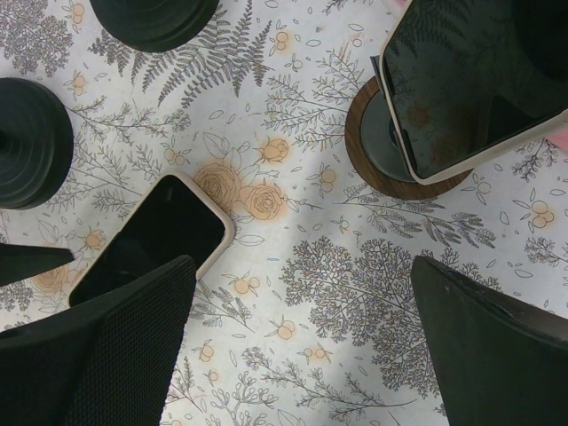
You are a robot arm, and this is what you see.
The depth of point (x=233, y=323) is 29.9 cm.
A string stretched from point (x=451, y=90) to point (x=420, y=204) would measure 12.0 cm.
Going straight from point (x=419, y=298) to point (x=233, y=323) covers 18.8 cm.
